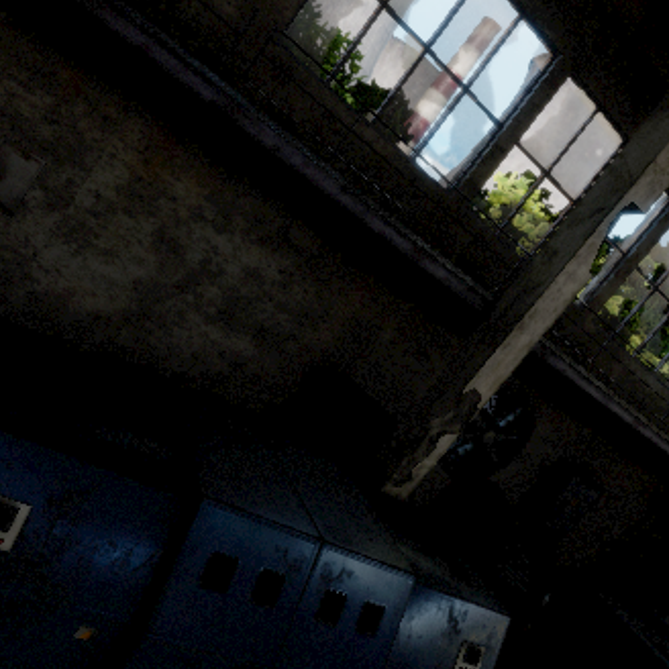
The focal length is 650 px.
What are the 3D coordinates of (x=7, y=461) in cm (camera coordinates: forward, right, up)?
(336, -175, -68)

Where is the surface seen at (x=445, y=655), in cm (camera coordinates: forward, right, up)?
(574, 89, -269)

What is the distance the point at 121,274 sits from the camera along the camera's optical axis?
864cm

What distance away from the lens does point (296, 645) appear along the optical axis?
4.60 m

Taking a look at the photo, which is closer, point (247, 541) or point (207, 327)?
point (247, 541)

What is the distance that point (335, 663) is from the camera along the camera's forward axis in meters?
4.84

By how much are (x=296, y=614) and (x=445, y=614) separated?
1.67 meters

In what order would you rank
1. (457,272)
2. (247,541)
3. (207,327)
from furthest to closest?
(207,327) → (457,272) → (247,541)

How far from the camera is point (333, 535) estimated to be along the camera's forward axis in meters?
4.86

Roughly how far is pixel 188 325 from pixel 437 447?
12.8ft

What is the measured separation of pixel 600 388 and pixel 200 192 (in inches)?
254

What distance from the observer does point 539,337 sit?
811cm

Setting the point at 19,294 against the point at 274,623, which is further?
the point at 19,294

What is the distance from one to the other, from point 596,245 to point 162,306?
18.6ft

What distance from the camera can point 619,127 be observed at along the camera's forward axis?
11.1 meters

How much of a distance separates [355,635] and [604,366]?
1040cm

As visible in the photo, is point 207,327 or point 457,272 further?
point 207,327

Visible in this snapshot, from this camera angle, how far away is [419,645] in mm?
5521

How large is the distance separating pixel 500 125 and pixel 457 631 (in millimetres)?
7347

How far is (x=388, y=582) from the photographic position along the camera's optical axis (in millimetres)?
5108

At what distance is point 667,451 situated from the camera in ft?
38.0

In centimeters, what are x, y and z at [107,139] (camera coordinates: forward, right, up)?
(776, -285, 242)

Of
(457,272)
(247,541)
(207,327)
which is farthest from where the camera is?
(207,327)
